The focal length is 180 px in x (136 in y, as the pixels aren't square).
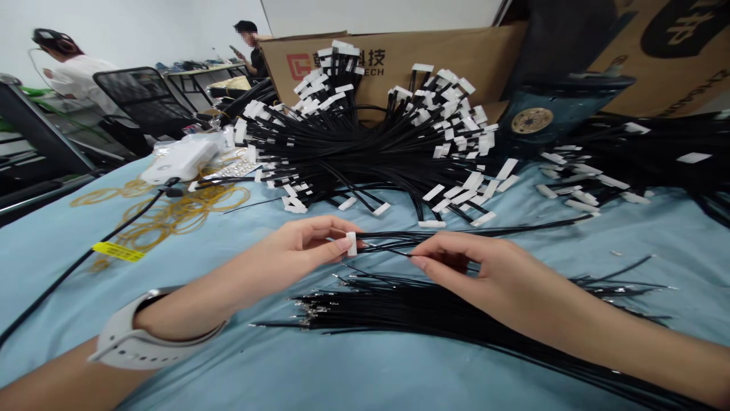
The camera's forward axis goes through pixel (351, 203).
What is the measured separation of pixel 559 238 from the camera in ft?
0.650

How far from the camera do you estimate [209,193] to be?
0.911 ft

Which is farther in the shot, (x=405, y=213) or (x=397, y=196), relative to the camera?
(x=397, y=196)

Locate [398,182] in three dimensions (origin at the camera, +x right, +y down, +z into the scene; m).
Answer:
(0.063, -0.038, 0.240)

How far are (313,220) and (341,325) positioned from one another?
0.373 ft

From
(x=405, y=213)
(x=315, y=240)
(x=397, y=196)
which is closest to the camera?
(x=315, y=240)

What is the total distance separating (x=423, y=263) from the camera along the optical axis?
0.487 ft

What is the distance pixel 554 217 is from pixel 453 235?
18.5 centimetres

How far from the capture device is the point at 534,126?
8.28 inches

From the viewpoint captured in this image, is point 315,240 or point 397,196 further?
point 397,196

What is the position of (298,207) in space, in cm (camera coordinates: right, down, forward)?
(-7.1, 0.7, 24.2)

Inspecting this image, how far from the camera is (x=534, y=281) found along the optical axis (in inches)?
4.01

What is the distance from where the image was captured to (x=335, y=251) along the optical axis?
0.508 feet

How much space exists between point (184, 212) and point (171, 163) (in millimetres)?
122

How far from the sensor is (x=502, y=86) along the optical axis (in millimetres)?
256

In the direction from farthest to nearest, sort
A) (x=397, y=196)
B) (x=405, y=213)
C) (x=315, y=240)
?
1. (x=397, y=196)
2. (x=405, y=213)
3. (x=315, y=240)

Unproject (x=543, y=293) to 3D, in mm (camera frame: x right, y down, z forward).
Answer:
(106, 65, 98)

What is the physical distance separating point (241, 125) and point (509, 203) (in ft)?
1.197

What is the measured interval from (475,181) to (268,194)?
10.97 inches

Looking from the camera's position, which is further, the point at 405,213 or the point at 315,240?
the point at 405,213

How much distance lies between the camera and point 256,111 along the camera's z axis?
9.54 inches

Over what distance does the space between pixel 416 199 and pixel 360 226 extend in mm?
88

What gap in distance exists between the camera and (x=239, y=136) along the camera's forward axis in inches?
8.40
